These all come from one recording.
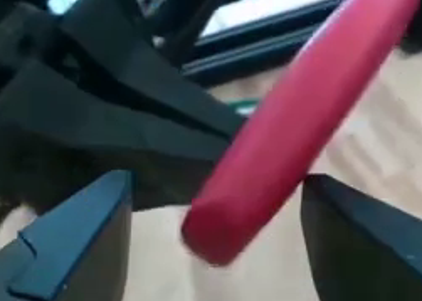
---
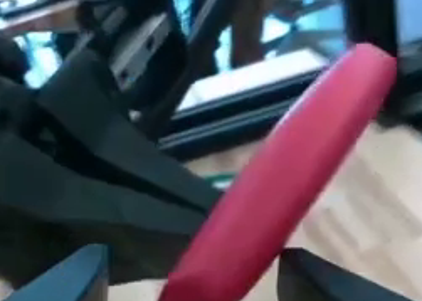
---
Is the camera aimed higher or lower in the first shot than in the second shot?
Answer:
lower
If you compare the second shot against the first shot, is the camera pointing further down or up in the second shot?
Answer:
up
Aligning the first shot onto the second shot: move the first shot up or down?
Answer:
down
